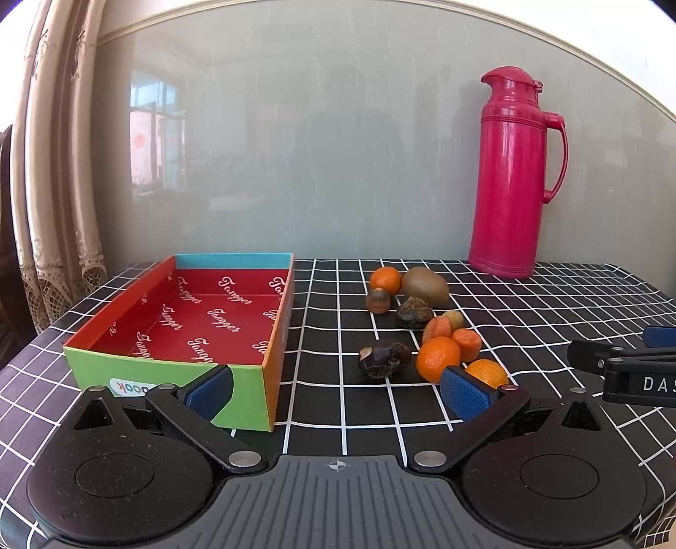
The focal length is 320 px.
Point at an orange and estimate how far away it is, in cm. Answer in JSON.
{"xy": [440, 353], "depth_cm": 24.2}
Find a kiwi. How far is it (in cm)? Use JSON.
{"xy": [421, 283], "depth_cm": 37.5}
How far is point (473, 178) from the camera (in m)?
0.554
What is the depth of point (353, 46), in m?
0.455
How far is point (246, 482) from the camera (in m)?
0.052
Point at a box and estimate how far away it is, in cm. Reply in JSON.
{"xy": [198, 311], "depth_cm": 36.0}
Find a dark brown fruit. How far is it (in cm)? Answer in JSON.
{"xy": [414, 315], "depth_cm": 33.2}
